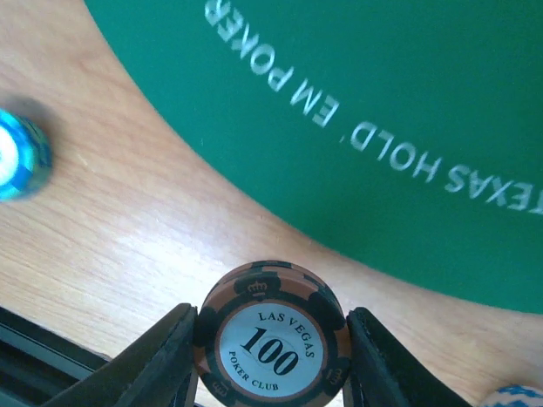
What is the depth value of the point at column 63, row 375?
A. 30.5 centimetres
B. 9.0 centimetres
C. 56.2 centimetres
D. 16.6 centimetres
D. 16.6 centimetres
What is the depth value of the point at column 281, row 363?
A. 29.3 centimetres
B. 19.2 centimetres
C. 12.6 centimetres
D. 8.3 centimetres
D. 8.3 centimetres
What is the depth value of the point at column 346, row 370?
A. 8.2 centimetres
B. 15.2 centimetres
A. 8.2 centimetres
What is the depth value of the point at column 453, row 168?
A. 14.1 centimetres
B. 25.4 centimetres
A. 14.1 centimetres
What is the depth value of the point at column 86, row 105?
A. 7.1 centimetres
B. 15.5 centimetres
B. 15.5 centimetres
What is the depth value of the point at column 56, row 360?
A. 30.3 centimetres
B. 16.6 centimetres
B. 16.6 centimetres
